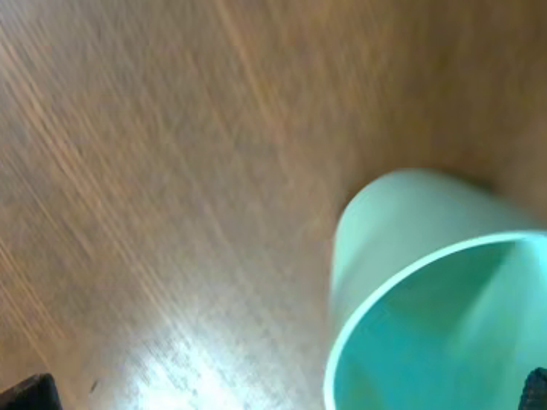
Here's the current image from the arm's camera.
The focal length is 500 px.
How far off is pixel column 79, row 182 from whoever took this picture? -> approximately 18.9 cm
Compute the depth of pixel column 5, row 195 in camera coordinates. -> approximately 19.2 cm
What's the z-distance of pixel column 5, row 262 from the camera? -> approximately 20.2 cm
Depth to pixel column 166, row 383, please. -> approximately 22.1 cm
